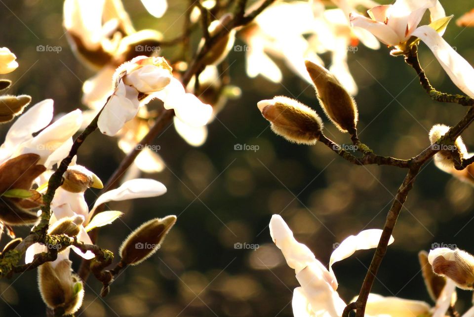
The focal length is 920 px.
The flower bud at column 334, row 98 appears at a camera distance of 38 cm.
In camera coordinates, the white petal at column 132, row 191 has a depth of 39 cm.
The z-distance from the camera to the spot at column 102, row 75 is 51 cm.
